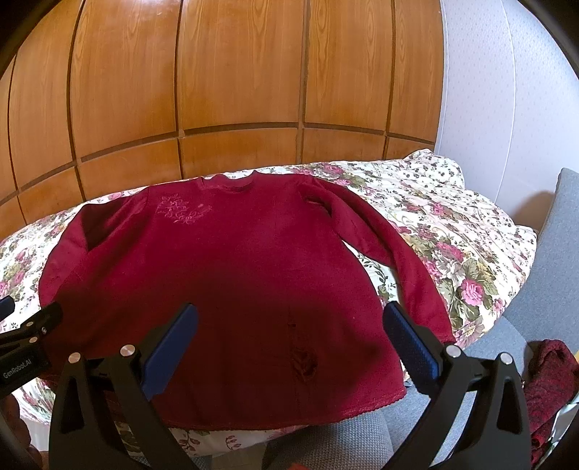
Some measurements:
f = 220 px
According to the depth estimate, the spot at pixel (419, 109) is 74 cm from the camera.
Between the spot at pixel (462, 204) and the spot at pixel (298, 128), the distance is 59 cm.
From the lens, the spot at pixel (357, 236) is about 32 cm away.
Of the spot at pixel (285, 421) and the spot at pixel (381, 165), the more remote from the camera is the spot at pixel (381, 165).
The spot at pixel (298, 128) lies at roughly 66 cm from the camera.
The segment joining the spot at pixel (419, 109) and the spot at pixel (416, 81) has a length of 14 cm.
